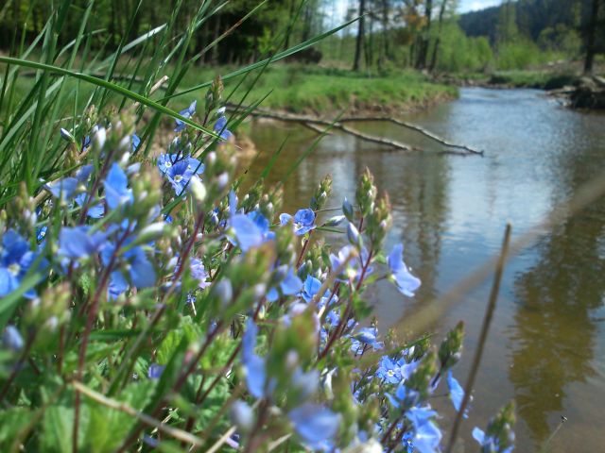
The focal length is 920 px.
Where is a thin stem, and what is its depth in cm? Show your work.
Position in the image: (138, 415)
Edge pixels: (72, 384), (202, 444)
Apparent size = √((202 - 72)² + (444 - 384)²) = 143 px
Actual size ≈ 4.5 cm
Distance = focal length · actual size / apparent size = 920 · 4.5 / 143 = 29.0 cm
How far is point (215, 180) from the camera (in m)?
0.313
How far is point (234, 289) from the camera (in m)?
0.294
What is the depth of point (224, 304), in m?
0.294
